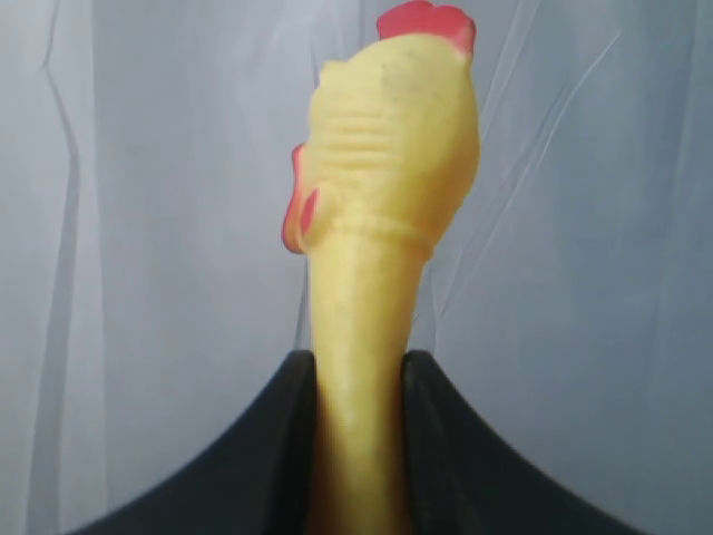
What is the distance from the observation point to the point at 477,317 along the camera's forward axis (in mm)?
501

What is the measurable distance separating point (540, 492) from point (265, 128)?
374 mm

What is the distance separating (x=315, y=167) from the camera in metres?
0.12

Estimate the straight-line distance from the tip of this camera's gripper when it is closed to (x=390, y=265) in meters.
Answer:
0.03

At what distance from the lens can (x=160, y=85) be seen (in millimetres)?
381

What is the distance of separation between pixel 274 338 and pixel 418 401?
35.1 centimetres

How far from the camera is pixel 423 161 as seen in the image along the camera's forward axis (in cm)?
11.5

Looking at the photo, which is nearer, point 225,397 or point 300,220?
point 300,220

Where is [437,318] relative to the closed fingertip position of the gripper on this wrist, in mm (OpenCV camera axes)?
(72, 35, 368)

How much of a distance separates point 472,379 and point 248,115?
0.999 feet

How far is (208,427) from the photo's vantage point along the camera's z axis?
1.389ft

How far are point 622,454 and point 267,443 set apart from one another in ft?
2.00

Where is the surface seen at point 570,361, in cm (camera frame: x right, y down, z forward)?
(21.2, 11.7, 54.2)

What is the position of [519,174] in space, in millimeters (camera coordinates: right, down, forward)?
(153, -63, 510)

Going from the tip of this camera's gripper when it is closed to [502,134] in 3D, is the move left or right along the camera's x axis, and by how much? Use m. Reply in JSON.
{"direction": "right", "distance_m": 0.133}

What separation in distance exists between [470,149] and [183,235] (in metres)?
0.31

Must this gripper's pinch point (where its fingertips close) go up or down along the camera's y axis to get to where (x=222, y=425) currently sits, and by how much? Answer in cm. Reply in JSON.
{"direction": "down", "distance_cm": 10.9}

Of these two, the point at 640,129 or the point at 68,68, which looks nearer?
the point at 68,68

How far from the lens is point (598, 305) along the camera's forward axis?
0.55 metres

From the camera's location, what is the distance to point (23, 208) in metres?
0.36

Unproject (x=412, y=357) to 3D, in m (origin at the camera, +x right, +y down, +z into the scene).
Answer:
(0.011, 0.023, 0.108)

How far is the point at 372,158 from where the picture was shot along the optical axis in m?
0.11

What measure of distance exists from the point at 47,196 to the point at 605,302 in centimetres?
49.8

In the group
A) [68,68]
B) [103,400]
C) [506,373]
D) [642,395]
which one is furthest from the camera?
[642,395]

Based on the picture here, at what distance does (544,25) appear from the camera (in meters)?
0.51

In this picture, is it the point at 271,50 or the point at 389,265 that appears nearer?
the point at 389,265

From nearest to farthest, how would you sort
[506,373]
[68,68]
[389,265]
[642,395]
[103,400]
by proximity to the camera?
[389,265] → [68,68] → [103,400] → [506,373] → [642,395]
